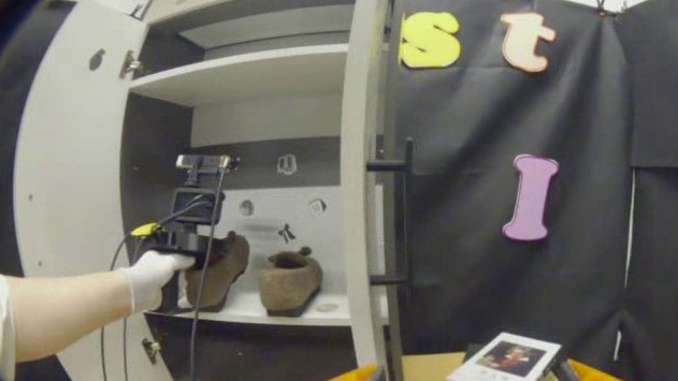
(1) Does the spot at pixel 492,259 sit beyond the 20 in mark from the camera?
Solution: yes
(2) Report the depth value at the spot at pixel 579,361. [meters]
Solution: Somewhere near 0.886 m.
